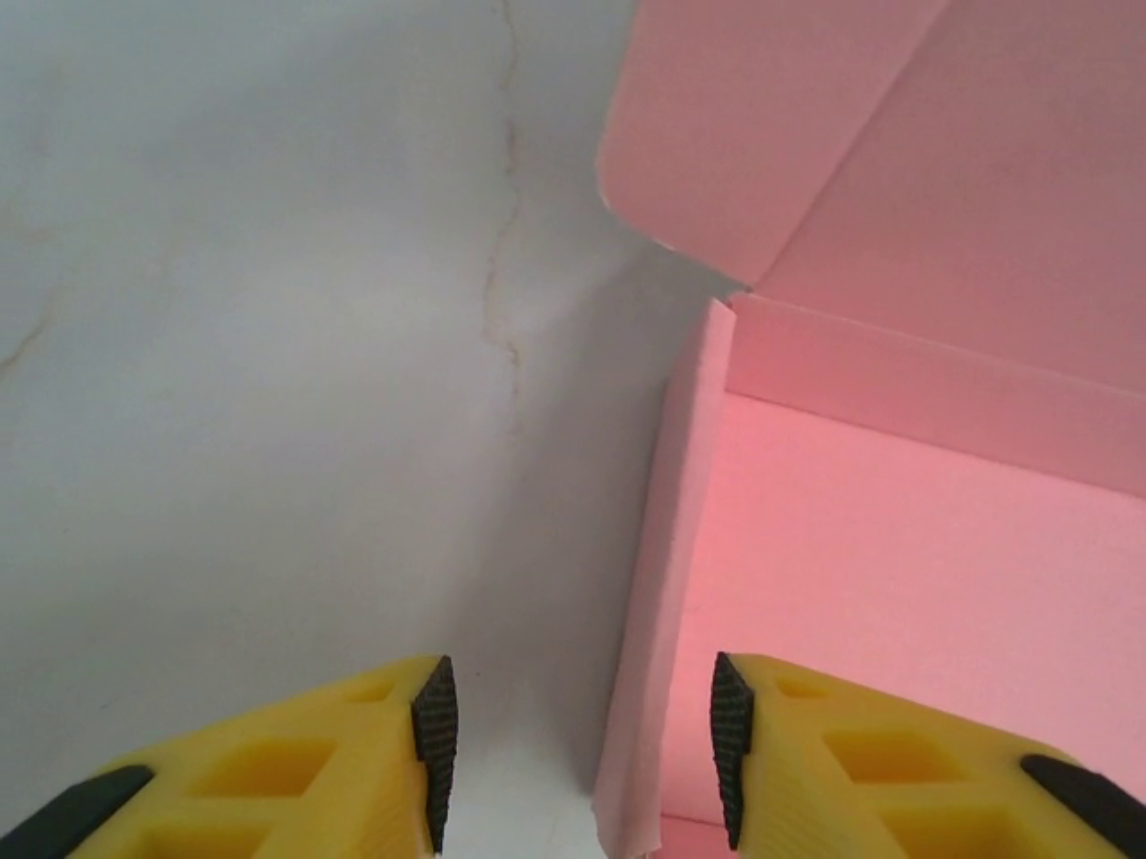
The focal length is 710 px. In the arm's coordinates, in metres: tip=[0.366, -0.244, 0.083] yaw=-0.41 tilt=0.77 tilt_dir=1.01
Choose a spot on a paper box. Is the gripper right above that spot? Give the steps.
Paper box: at (897, 505)
Where the gripper would land: (542, 677)
Error right in the picture ≈ 0.089 m
Error up in the picture ≈ 0.039 m
Picture right, in the arm's axes = (cos(yaw), sin(yaw)) = (cos(-0.41), sin(-0.41)) = (0.917, -0.399)
Picture up, in the arm's axes = (-sin(yaw), cos(yaw)) = (0.399, 0.917)
Move = error right × picture right + error up × picture up = 0.089 × (0.917, -0.399) + 0.039 × (0.399, 0.917) = (0.097, 0.000) m
New position = tip + move = (0.366, -0.244) + (0.097, 0.000) = (0.463, -0.244) m
Length of the move = √(0.097² + 0.000²) = 0.097 m
Lined up (within 0.02 m)? 0.097 ≥ 0.02, so no
